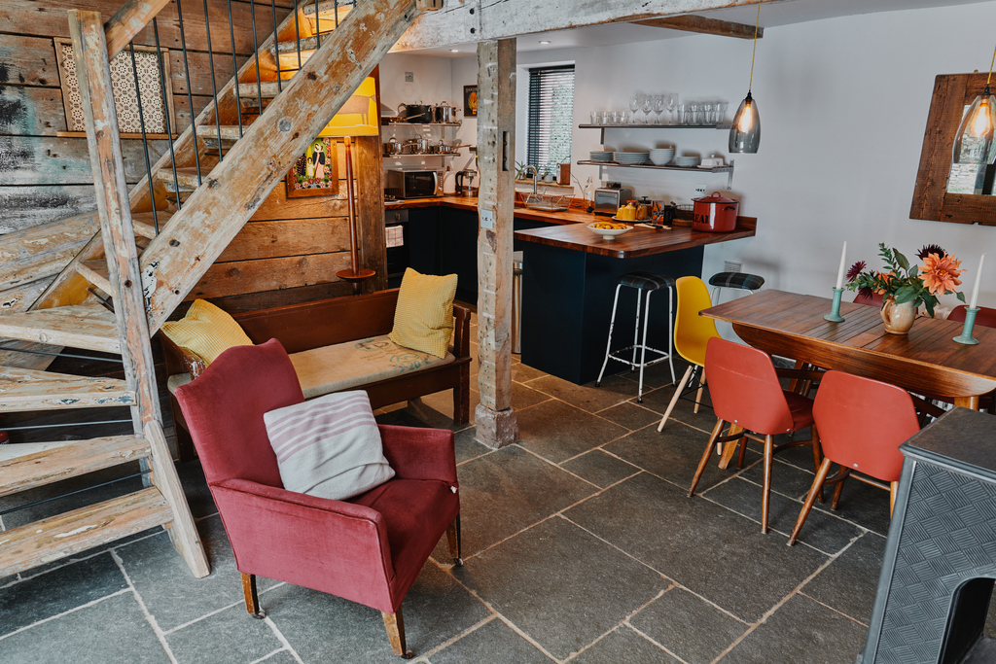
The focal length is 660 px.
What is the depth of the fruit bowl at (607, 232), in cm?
471.1
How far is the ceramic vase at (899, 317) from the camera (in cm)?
315.8
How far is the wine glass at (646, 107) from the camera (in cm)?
580.9
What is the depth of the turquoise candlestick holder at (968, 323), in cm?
308.2
